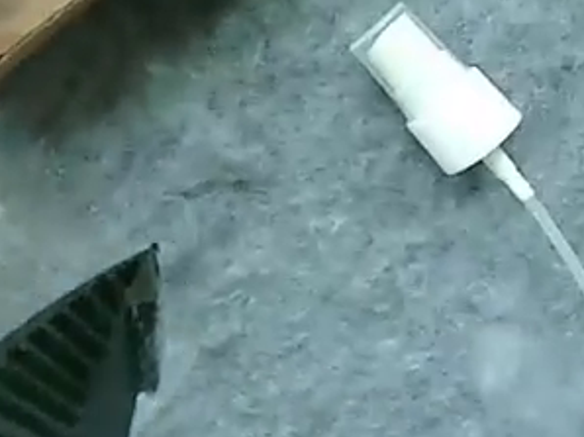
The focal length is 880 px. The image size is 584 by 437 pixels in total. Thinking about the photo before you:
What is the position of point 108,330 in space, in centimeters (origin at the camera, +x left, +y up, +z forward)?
(2.5, -1.5, 11.8)

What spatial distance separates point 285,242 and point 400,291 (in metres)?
0.033

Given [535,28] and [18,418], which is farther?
[535,28]

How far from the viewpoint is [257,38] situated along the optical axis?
225 millimetres

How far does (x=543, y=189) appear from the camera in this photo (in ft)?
0.786

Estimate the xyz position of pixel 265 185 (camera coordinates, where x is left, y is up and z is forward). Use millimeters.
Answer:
(7, 9, 233)

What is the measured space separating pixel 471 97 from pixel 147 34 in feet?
0.269

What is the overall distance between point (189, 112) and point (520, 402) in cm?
11.8

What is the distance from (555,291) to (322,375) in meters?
0.065

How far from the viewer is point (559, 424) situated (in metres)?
0.254

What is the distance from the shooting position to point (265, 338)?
24.3 cm

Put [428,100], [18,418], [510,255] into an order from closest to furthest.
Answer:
[18,418], [428,100], [510,255]

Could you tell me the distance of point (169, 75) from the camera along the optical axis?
0.225 meters

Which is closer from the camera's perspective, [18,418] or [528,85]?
[18,418]

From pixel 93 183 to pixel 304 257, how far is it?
6.0 cm

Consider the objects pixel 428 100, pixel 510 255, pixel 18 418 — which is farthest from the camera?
pixel 510 255

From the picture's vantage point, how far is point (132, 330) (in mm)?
125

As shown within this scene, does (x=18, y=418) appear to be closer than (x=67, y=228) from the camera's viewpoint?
Yes

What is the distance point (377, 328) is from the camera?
24.5 centimetres

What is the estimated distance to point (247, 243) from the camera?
236 millimetres

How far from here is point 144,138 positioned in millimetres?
228

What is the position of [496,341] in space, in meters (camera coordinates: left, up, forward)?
(-0.054, -0.032, 0.248)

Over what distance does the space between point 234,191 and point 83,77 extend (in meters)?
0.049
